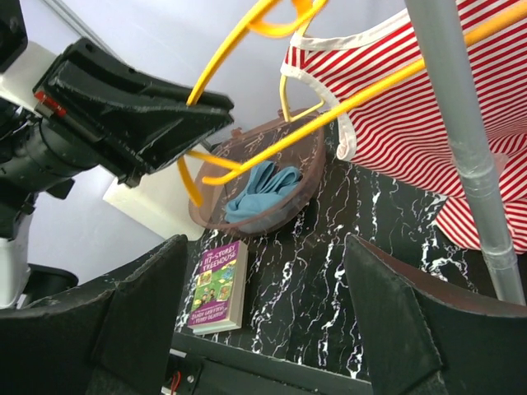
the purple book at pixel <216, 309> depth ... 71.9 centimetres
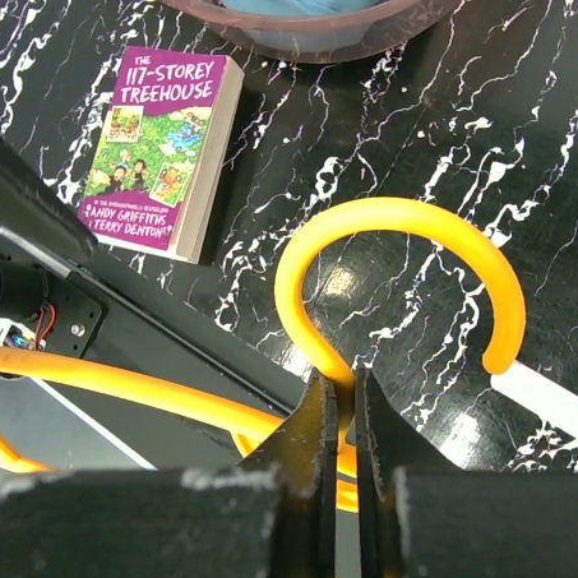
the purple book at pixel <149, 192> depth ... 48.6 centimetres
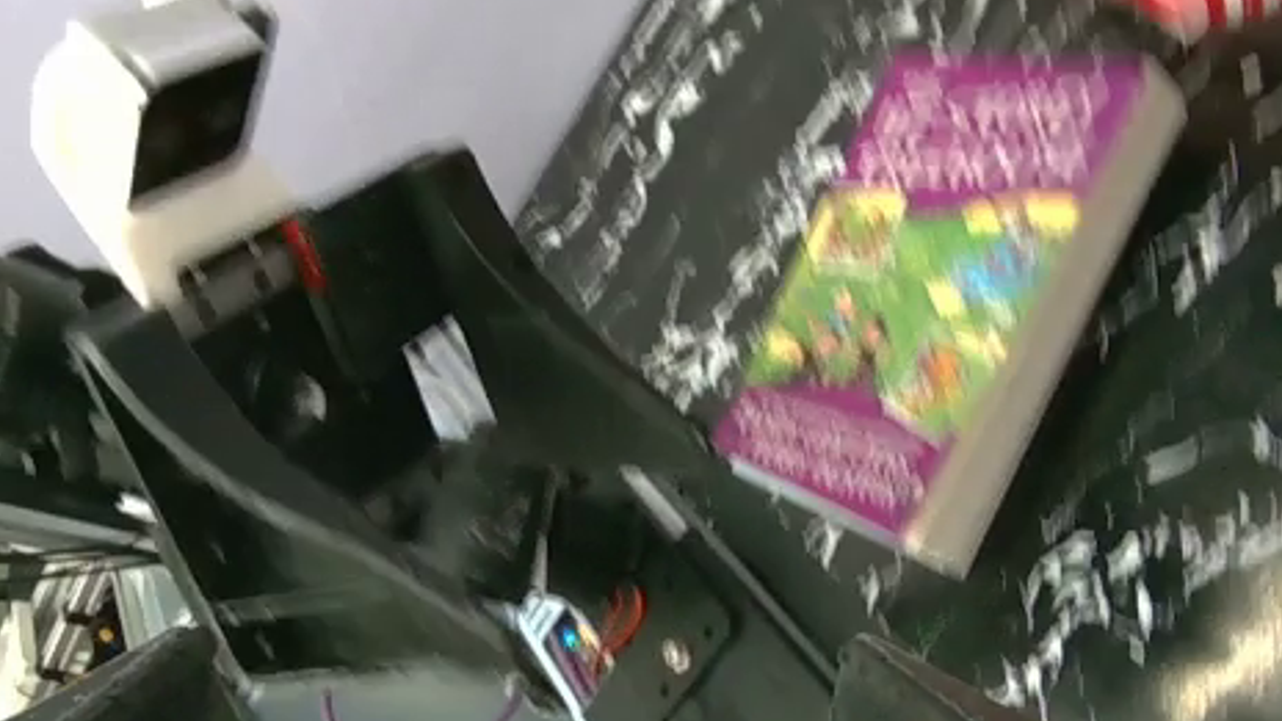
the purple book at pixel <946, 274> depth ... 44.2 centimetres
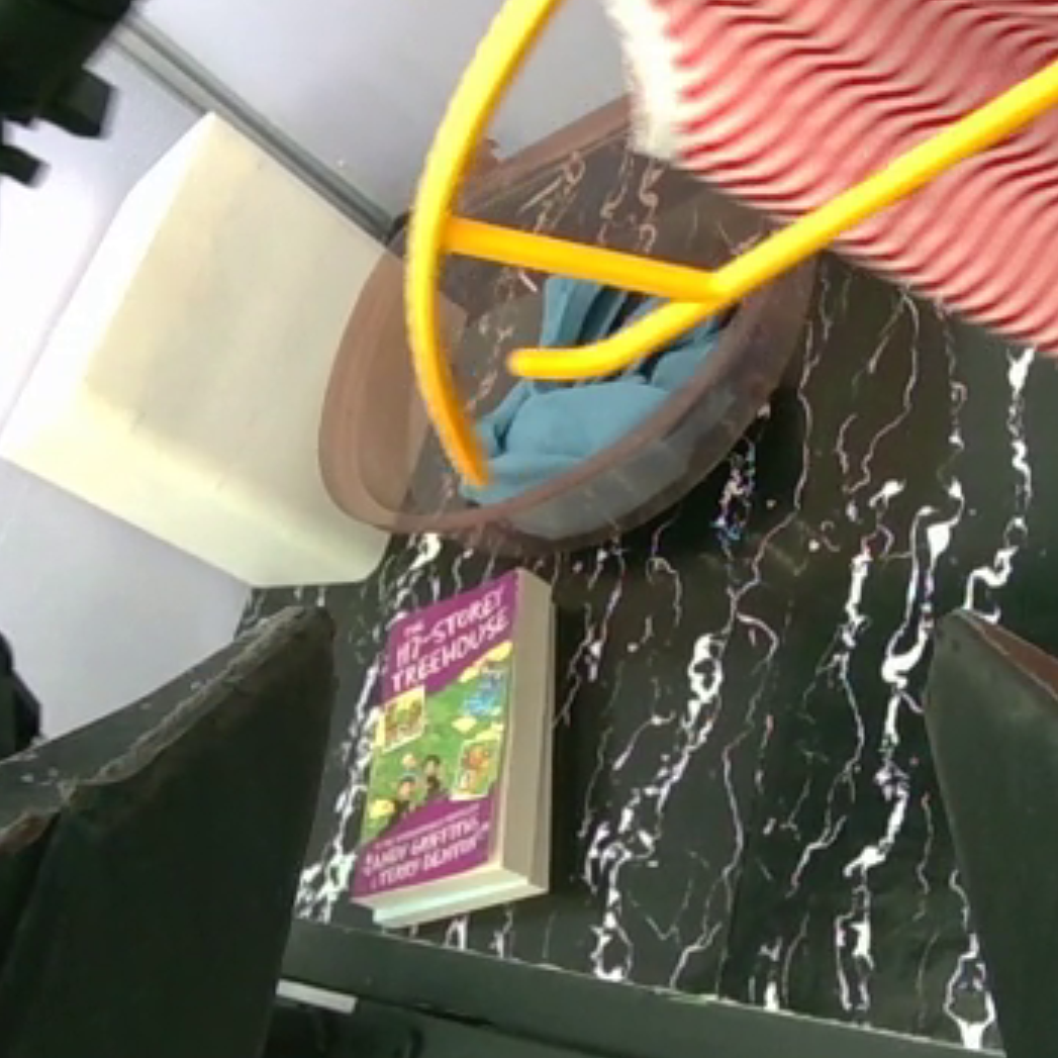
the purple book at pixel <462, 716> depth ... 75.3 centimetres
